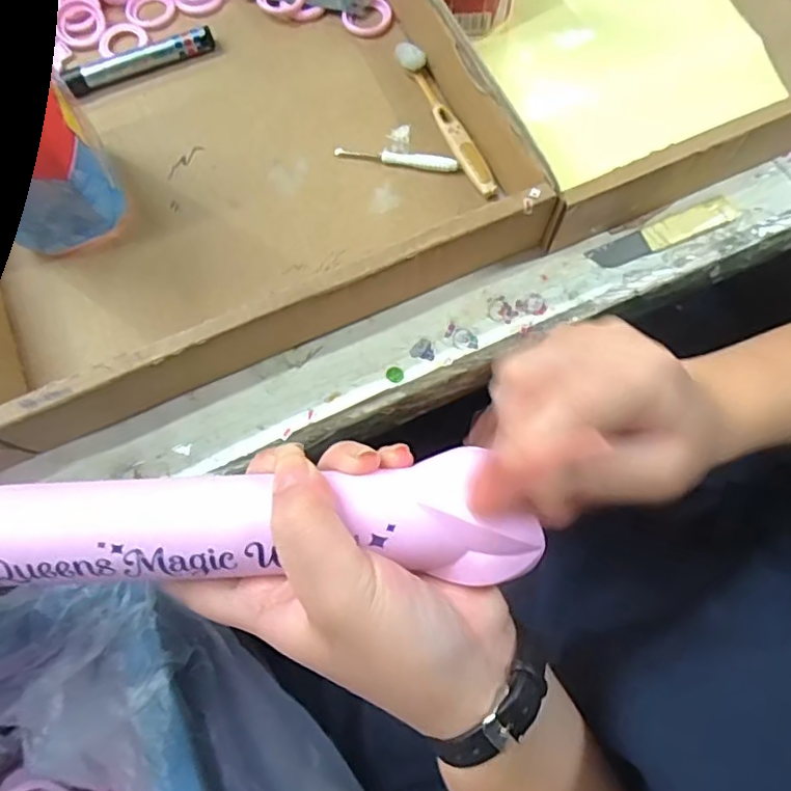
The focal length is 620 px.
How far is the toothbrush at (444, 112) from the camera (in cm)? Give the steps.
Opposite edges: (402, 41), (493, 196)
Actual size parallel to the image plane ~ 12.6 cm
Size in pixels = sqrt((493 - 402)**2 + (196 - 41)**2) = 180 px
Distance = focal length * actual size / size in pixels = 620 * 12.6 / 180 = 43.4 cm
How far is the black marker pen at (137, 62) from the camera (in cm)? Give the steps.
Opposite edges: (66, 86), (214, 39)
Actual size parallel to the image plane ~ 11.4 cm
Size in pixels = sqrt((214 - 66)**2 + (86 - 39)**2) = 155 px
Distance = focal length * actual size / size in pixels = 620 * 11.4 / 155 = 45.6 cm
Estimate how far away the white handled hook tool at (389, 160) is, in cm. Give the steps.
Opposite edges: (334, 151), (460, 166)
Actual size parallel to the image plane ~ 8.8 cm
Size in pixels = sqrt((460 - 334)**2 + (166 - 151)**2) = 127 px
Distance = focal length * actual size / size in pixels = 620 * 8.8 / 127 = 43.0 cm
